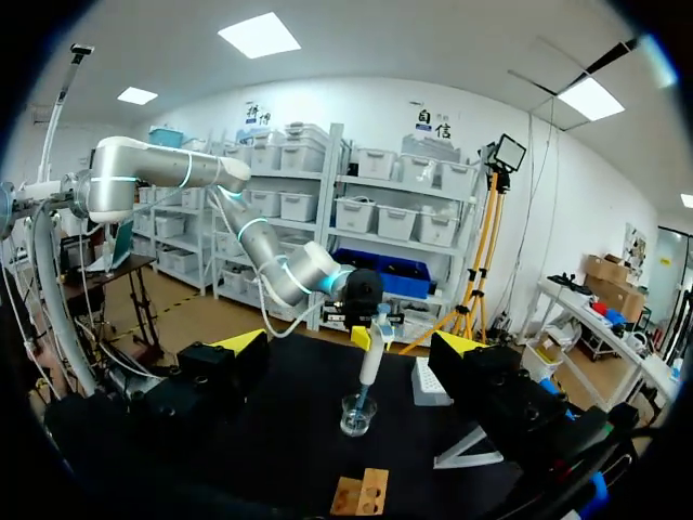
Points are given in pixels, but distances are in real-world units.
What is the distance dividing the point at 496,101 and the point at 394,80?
1.16 meters

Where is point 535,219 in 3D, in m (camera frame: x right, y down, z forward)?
(2.034, -0.378, 1.898)

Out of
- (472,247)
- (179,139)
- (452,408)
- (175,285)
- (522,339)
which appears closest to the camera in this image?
(452,408)

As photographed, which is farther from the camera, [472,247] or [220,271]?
[220,271]

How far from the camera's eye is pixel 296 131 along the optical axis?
5.507 feet

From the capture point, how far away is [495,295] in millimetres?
2139

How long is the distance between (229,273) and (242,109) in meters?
2.04

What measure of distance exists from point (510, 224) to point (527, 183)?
525mm

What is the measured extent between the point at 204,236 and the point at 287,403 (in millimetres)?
2719

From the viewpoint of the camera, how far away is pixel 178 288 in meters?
2.16

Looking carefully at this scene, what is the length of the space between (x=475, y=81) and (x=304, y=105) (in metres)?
1.84

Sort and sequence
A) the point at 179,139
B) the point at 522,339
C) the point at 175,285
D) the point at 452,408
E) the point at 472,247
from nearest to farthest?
the point at 452,408
the point at 472,247
the point at 522,339
the point at 175,285
the point at 179,139

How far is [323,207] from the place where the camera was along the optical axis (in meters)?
1.76

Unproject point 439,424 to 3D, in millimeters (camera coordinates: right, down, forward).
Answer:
(201, 391, 387)

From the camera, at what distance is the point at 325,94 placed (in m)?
2.06

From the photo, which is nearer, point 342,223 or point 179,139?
point 342,223

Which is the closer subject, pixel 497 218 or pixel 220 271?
pixel 497 218

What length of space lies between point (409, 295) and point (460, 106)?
6.502ft

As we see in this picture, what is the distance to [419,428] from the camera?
0.38m

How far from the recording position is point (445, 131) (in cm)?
192.3

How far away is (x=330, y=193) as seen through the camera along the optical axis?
173.1 cm

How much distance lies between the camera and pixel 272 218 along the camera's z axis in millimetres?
1915

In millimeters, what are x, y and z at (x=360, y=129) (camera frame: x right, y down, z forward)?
(89, -1260, 2080)
